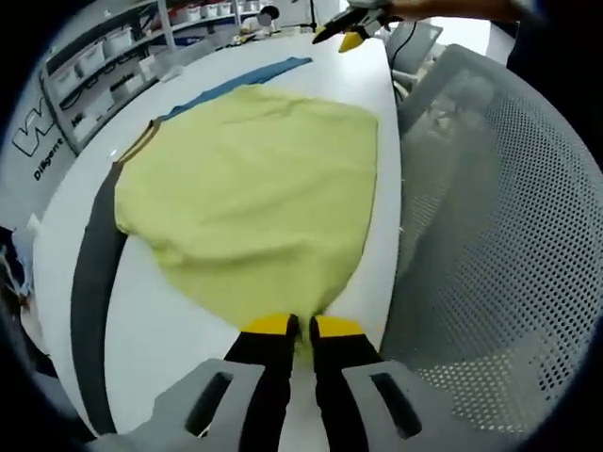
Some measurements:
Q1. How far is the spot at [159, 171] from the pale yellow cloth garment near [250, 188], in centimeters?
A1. The distance is about 14 cm.

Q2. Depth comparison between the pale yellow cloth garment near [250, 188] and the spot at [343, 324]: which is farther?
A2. It would be the pale yellow cloth garment near [250, 188].

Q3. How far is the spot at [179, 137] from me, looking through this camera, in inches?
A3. Looks like 9 in.

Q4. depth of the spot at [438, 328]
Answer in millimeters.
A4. Approximately 89 mm.

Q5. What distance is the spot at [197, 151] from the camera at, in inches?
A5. The spot at [197, 151] sits about 8 in away.

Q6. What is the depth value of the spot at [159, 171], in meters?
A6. It's about 0.20 m away.

